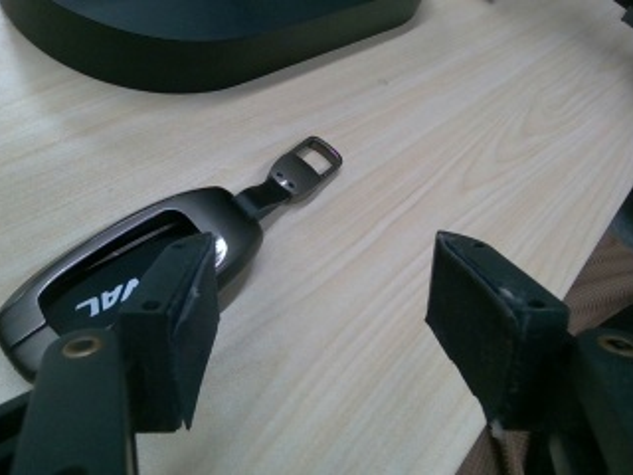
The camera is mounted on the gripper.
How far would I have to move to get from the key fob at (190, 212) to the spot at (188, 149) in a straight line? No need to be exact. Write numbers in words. five centimetres
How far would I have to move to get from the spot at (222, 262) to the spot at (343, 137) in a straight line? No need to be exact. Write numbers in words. eleven centimetres
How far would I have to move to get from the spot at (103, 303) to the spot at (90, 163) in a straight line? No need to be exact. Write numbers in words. seven centimetres
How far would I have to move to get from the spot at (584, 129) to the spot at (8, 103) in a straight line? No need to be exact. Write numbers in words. thirty-five centimetres
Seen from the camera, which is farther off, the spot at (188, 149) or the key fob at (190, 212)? the spot at (188, 149)
